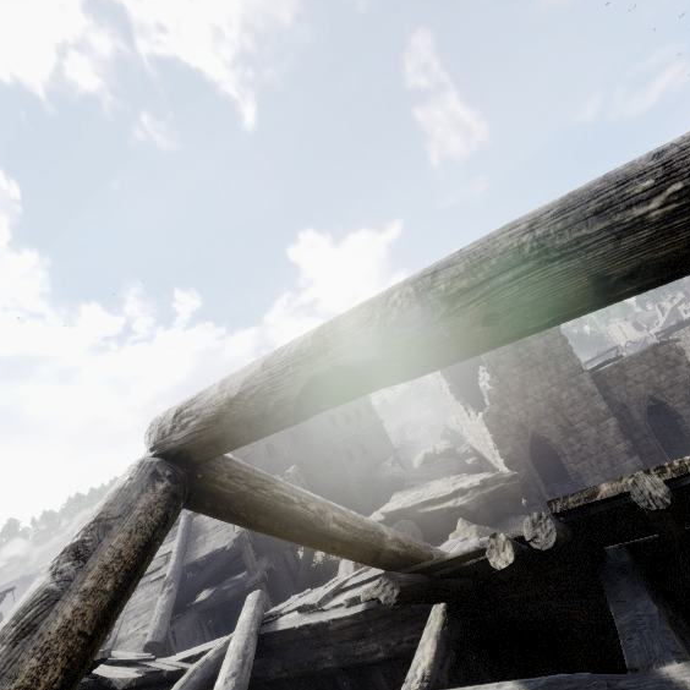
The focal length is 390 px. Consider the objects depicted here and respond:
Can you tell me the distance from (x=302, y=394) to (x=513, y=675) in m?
6.21

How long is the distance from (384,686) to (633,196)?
7.95m

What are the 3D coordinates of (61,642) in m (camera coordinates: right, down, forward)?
(-1.21, 1.27, 1.76)

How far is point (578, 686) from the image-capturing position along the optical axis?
3.20m

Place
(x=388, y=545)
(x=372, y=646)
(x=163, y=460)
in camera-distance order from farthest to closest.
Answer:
(x=372, y=646) → (x=388, y=545) → (x=163, y=460)

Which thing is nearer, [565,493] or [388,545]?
[388,545]

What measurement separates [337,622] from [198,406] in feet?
20.1

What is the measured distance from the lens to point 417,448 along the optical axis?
240 ft

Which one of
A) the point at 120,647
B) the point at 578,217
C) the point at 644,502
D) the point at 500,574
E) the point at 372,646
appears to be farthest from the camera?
the point at 120,647

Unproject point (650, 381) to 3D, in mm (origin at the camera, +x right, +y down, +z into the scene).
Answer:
(16463, 1931, 20891)

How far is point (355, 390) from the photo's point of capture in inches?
80.9

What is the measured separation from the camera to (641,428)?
20462mm

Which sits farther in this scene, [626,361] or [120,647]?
[626,361]

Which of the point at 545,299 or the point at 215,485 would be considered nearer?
the point at 545,299

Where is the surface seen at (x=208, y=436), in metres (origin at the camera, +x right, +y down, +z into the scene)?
(-0.80, 0.53, 2.34)

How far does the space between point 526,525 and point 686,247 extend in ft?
9.76

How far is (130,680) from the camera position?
20.4 ft

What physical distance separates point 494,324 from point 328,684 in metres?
8.04

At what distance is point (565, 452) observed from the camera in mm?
19422

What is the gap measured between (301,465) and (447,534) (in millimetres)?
13677

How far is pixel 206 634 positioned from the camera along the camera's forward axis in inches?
598

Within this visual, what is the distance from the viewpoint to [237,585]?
15442 millimetres

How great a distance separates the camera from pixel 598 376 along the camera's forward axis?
832 inches
